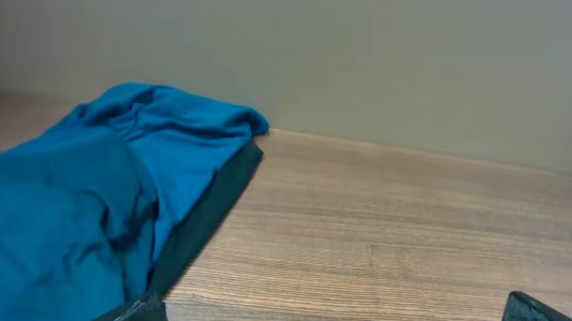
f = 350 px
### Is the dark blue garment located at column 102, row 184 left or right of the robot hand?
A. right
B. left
B

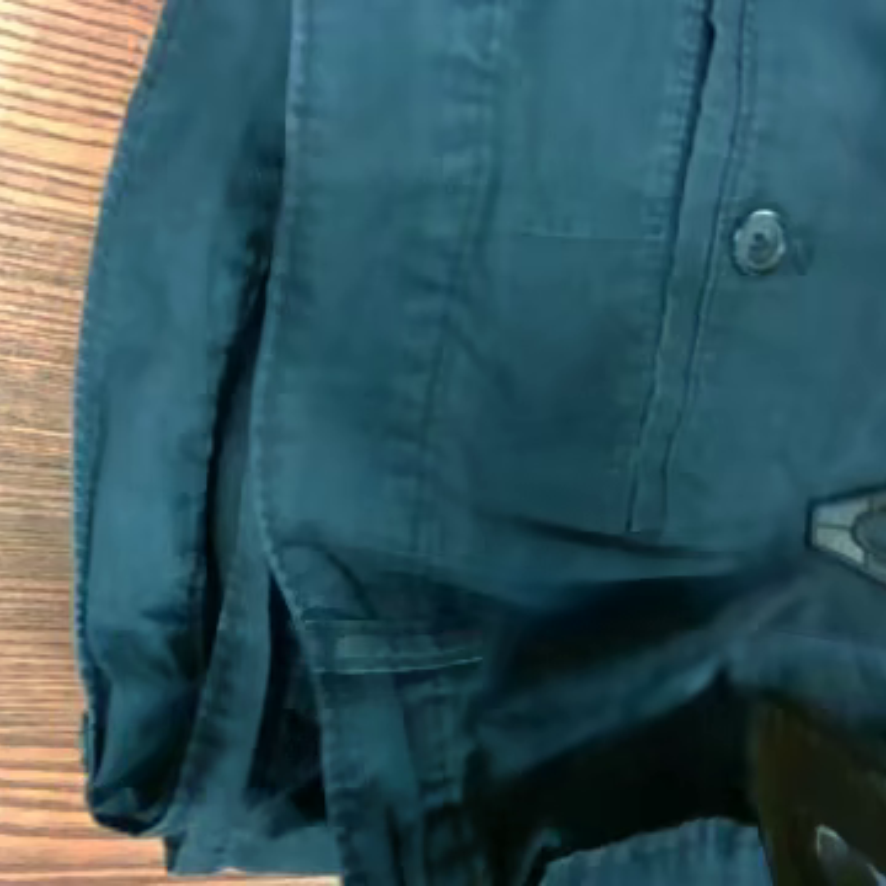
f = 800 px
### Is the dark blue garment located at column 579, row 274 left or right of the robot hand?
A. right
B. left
A

